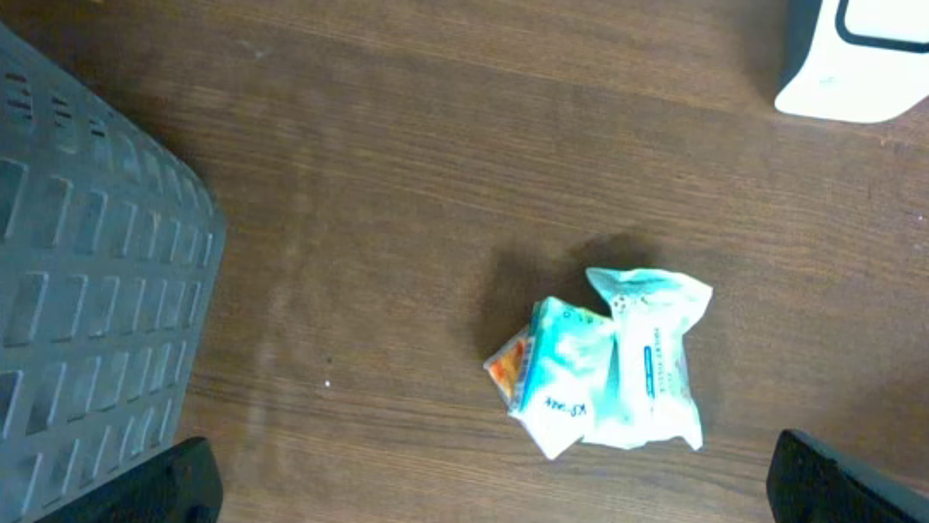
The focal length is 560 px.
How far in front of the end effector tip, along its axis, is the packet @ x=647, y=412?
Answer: roughly 198 mm
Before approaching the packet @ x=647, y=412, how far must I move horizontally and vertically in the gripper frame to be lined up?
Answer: right 92 mm, down 158 mm
